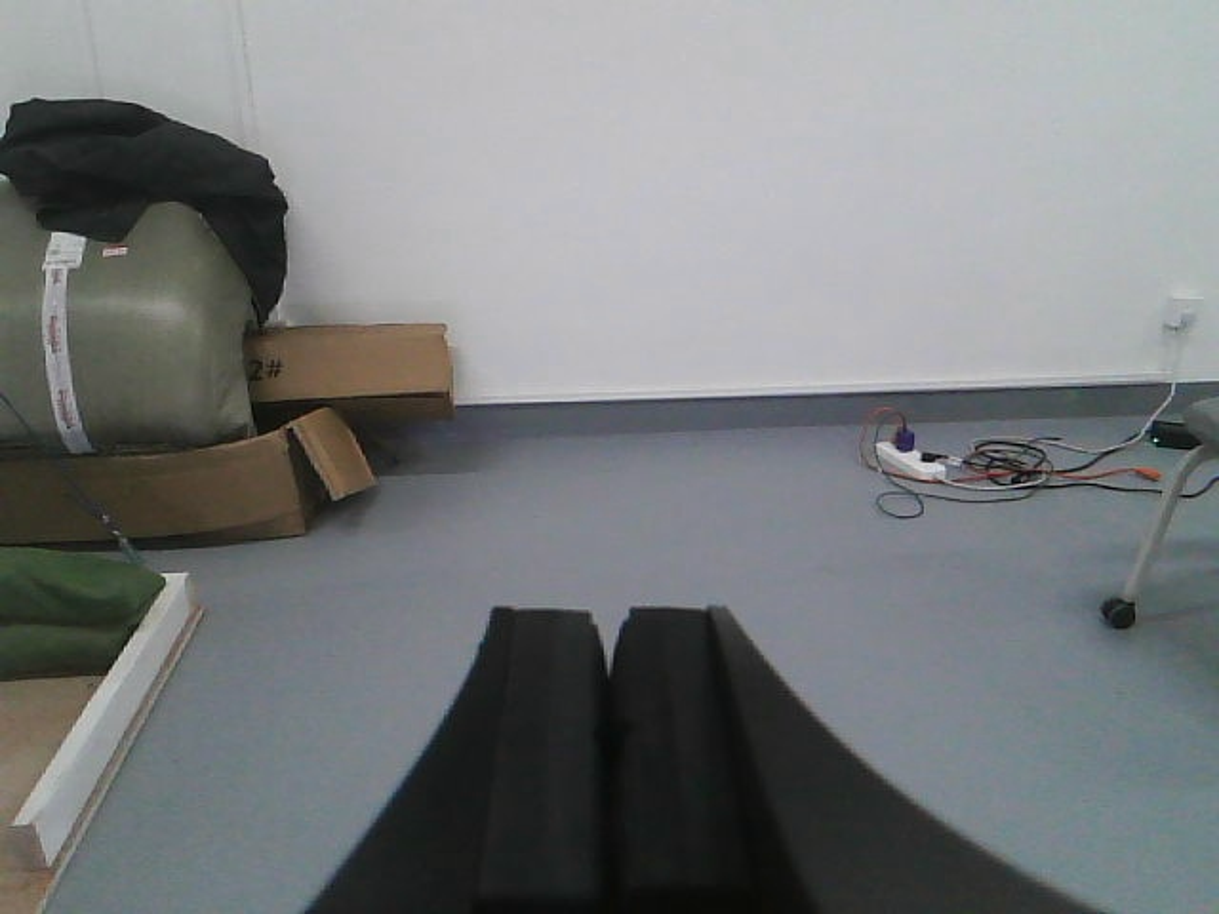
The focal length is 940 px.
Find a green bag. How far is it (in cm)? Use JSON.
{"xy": [73, 608], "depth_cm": 155.4}
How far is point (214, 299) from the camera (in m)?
2.035
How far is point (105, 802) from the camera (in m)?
1.334
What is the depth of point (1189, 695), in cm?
155.8
